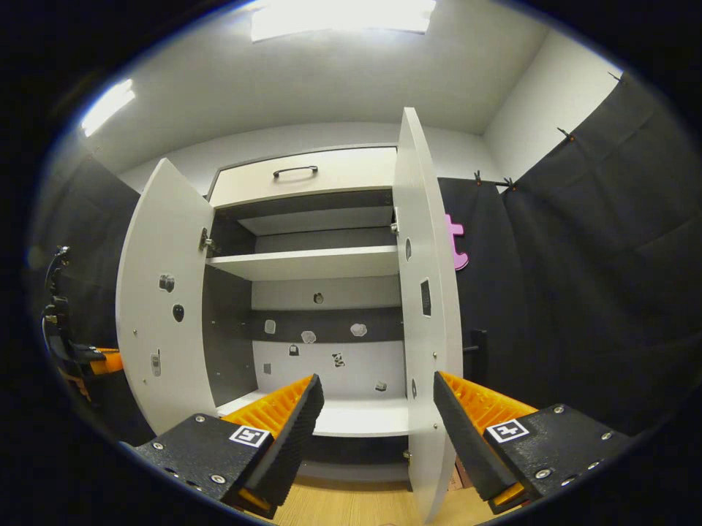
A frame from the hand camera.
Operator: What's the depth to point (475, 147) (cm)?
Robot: That's 197.5cm.
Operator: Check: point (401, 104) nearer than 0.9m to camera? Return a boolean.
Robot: False
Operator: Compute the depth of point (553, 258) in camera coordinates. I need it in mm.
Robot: Its depth is about 715mm.
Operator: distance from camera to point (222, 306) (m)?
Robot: The camera is 0.601m from point (222, 306).
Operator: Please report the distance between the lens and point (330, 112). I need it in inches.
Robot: I'd say 77.7in.
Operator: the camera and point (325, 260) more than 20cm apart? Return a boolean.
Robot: True
